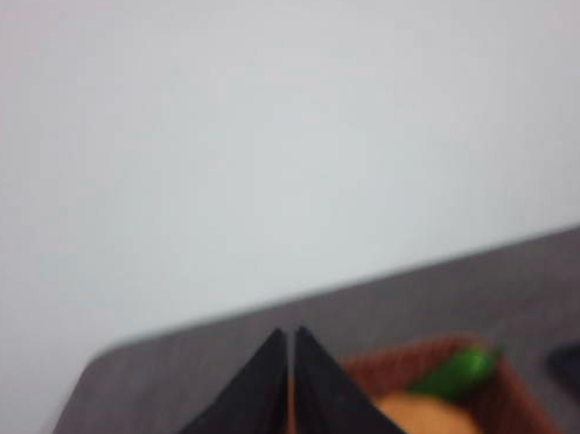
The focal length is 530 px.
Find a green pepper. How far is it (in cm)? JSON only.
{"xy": [470, 366], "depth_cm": 44.6}
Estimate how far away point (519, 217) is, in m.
0.82
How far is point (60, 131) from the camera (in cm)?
68.4
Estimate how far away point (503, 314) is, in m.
0.64
